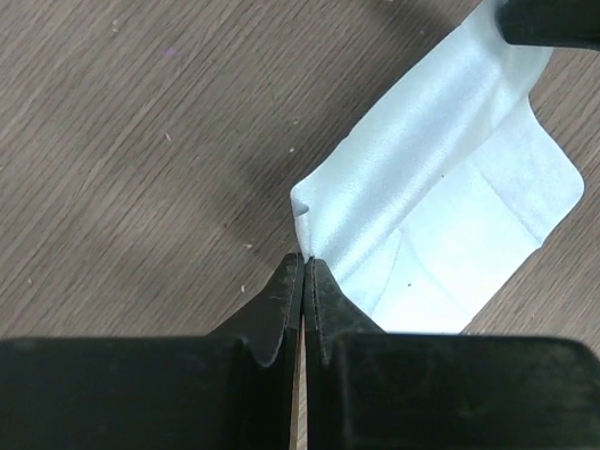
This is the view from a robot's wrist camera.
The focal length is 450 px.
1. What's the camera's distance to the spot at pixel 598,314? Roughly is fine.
0.22 m
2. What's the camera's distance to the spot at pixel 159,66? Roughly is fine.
0.18 m
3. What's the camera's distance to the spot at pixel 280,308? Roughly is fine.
0.10 m
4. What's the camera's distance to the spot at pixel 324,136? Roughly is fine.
0.19 m
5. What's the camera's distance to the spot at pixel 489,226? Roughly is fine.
0.20 m
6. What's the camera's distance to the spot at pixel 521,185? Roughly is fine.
0.20 m
